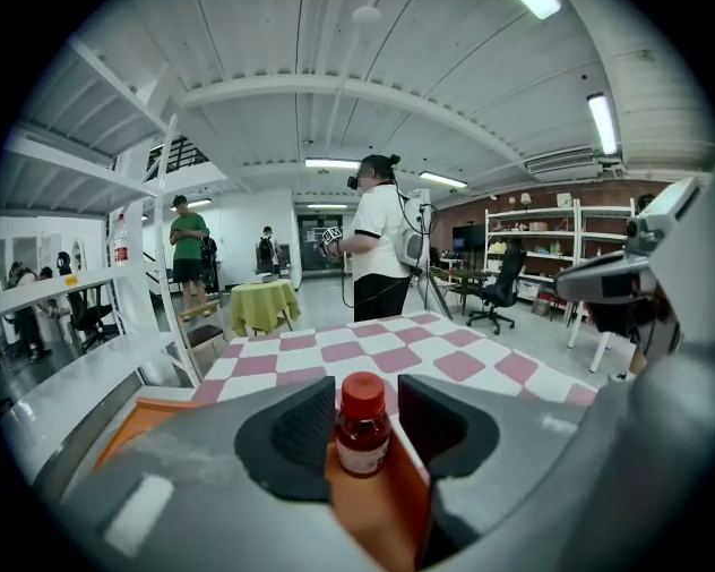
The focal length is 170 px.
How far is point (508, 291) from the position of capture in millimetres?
1538

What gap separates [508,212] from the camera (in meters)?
2.583

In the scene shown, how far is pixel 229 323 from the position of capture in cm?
198.3

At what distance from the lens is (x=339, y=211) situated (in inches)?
196.53

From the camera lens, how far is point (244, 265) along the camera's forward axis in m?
3.835

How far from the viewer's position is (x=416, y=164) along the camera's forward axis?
2.946 m

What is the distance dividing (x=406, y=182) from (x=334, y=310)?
3378mm

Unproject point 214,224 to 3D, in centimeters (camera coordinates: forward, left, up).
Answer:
(344.8, 359.7, 154.3)

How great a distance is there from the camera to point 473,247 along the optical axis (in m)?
3.785

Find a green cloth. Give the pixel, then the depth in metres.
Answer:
(258,304), 1.298 metres

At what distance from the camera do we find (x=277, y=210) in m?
3.813

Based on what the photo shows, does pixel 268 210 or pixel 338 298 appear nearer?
pixel 338 298

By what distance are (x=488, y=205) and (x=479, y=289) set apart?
9.645ft

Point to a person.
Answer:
[379, 250]

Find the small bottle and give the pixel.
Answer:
[364,432]

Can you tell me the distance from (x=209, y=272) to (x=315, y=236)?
2.972 meters

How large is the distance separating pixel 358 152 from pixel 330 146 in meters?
0.497

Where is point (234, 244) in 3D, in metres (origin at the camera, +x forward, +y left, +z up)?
(3.682, 3.055, 1.048)

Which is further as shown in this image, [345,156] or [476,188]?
[476,188]
